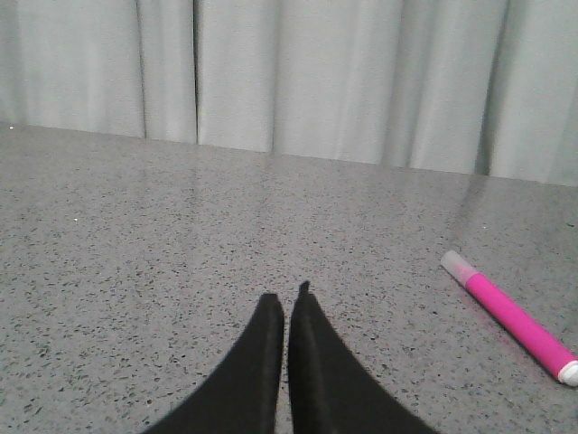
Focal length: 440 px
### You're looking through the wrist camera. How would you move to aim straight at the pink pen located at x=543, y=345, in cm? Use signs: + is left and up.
-14.9, -9.9

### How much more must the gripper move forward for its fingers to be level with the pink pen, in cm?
11.5

